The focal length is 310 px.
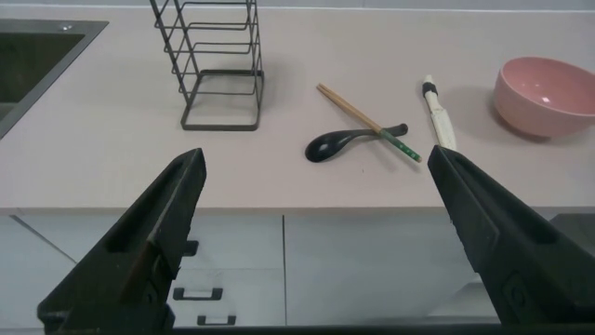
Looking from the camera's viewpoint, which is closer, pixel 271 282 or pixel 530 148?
pixel 530 148

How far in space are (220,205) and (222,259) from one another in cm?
19.9

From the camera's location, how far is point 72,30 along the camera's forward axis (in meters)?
0.650

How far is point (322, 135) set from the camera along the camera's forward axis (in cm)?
41.1

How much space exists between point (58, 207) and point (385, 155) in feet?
1.381

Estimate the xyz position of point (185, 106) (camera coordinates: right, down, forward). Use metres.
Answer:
(-0.174, -0.104, 0.482)

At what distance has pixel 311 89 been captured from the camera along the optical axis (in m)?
0.521

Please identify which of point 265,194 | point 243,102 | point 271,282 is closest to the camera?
point 265,194

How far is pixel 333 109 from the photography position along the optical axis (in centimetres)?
48.8

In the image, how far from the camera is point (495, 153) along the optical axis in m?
0.438

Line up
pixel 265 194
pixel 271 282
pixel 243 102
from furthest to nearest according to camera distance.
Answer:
pixel 271 282 > pixel 243 102 > pixel 265 194

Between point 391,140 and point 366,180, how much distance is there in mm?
68

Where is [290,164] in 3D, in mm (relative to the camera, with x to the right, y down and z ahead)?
(-5, -10, 406)

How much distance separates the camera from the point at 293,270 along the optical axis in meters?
0.572

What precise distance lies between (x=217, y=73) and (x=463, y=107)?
1.411ft

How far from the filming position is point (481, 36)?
2.299 feet

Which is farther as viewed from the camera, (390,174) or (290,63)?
(290,63)

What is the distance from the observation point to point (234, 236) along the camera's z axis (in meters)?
0.450

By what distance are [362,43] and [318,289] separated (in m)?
0.553

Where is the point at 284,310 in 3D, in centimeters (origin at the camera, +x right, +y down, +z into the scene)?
(-2.8, 38.1, 82.5)

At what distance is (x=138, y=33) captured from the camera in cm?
63.9

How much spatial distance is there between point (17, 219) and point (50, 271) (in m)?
0.199
